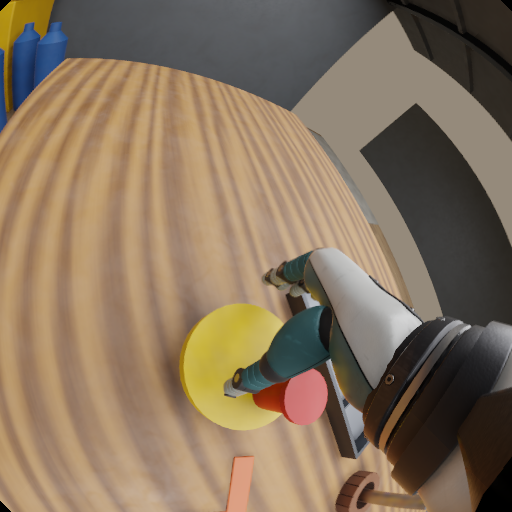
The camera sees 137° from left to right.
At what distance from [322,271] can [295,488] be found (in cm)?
35.6

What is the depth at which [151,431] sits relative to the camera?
0.508ft

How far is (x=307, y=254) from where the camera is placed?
0.149 metres

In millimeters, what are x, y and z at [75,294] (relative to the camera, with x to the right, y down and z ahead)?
(-201, 43, 176)

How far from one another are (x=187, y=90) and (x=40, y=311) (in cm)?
66.9

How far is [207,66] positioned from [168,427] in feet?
10.961

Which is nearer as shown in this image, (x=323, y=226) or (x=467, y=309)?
(x=323, y=226)

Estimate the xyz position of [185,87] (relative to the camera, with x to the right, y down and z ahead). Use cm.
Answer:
(-22.1, -52.9, 49.8)

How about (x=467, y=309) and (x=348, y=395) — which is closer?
(x=348, y=395)

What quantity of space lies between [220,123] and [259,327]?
1.688ft

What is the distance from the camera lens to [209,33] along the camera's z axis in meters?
1.544

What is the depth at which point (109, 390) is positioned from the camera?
0.506 feet

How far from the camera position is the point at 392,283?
64.5cm

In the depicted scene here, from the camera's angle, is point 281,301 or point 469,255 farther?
point 469,255

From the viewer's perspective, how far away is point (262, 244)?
1.209 ft

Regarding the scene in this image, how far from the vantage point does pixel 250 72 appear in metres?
2.287

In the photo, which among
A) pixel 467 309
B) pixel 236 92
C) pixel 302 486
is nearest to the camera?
pixel 302 486

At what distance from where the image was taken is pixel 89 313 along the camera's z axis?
0.584 ft

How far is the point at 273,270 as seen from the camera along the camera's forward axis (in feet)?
0.647

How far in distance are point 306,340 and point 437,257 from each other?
7.323 m

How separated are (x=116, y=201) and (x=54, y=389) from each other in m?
0.252

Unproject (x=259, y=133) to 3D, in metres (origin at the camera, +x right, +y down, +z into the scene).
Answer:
(0.011, -0.372, 0.575)

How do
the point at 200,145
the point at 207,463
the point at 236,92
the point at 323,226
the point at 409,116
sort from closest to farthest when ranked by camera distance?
the point at 207,463 → the point at 200,145 → the point at 323,226 → the point at 236,92 → the point at 409,116
